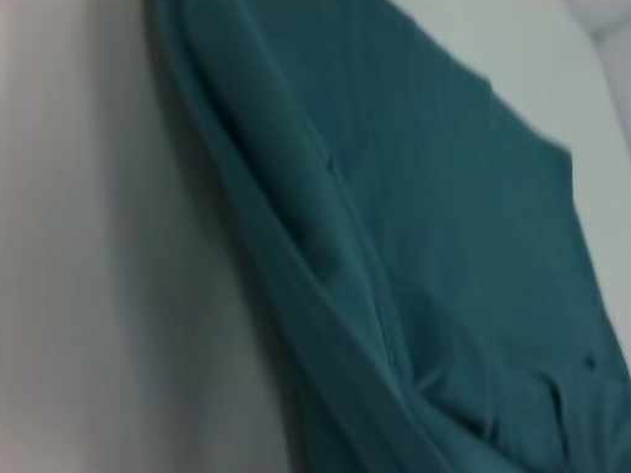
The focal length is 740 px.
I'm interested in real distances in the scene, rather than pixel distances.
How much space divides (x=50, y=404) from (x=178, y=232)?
8.3cm

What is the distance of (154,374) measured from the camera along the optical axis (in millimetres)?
242

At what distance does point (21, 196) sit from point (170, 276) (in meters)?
0.057

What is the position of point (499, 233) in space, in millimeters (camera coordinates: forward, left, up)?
(523, -129, 2)

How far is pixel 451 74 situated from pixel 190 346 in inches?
14.94

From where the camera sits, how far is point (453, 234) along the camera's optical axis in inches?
18.21

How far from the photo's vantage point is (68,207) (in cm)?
24.1

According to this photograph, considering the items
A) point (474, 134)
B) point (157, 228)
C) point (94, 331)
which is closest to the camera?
point (94, 331)

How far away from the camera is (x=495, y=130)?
60.4 cm

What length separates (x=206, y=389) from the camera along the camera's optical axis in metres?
0.257

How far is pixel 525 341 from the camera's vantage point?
483 millimetres

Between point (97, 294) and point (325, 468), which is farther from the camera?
point (325, 468)

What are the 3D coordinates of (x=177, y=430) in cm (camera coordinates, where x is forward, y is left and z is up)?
(24.1, 4.4, -6.2)

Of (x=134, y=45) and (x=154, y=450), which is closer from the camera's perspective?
(x=154, y=450)

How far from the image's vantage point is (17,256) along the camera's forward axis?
221 millimetres

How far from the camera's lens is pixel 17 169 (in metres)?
0.233

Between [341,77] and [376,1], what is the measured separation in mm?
111

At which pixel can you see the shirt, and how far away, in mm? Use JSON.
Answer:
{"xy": [434, 242], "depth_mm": 438}
